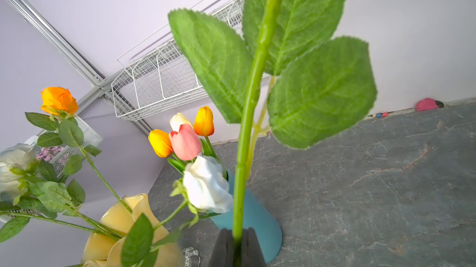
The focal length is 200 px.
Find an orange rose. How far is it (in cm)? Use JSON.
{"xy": [58, 99], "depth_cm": 41.3}
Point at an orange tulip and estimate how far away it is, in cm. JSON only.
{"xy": [203, 126], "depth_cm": 30.8}
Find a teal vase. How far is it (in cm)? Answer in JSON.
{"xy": [258, 219], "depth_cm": 36.8}
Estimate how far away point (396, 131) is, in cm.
46.9
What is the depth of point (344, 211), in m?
0.41
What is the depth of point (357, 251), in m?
0.36
